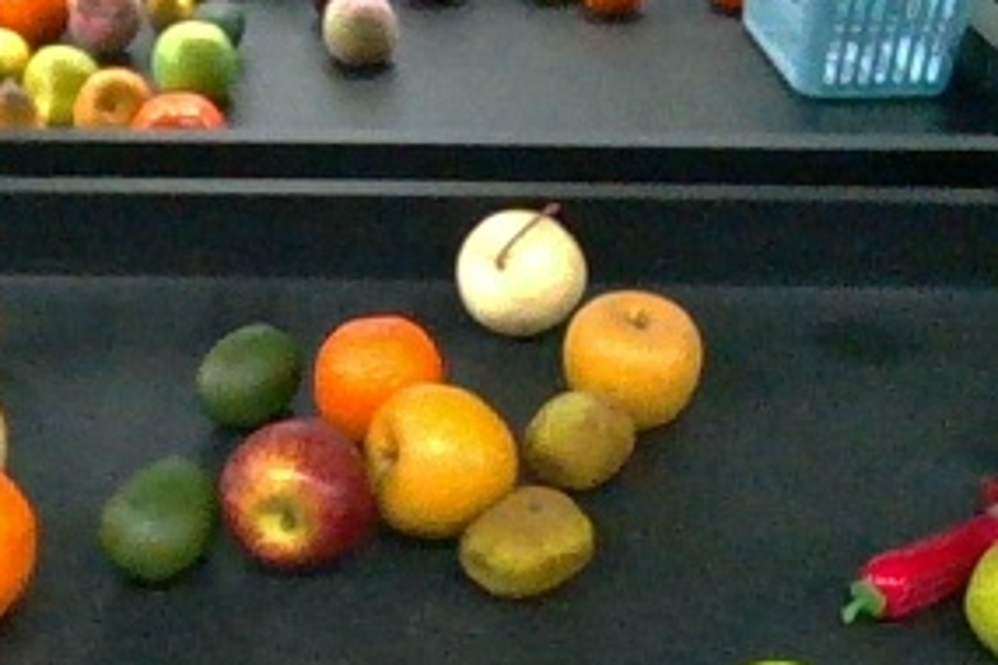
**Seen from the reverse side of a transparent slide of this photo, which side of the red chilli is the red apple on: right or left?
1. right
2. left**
1

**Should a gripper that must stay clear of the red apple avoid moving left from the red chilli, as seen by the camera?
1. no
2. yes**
2

